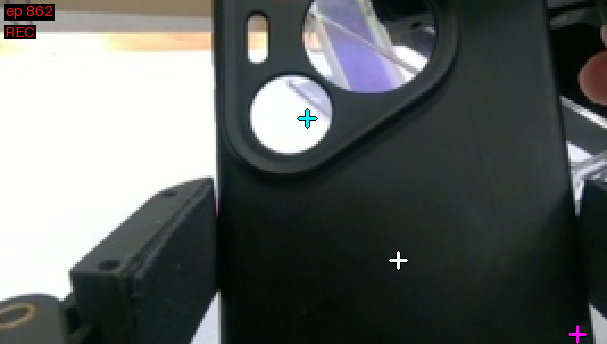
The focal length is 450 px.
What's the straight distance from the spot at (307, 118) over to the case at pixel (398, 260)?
285 millimeters
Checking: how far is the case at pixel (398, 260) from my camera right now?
84 millimeters
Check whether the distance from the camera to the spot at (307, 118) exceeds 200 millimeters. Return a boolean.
True
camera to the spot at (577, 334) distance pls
78 millimeters
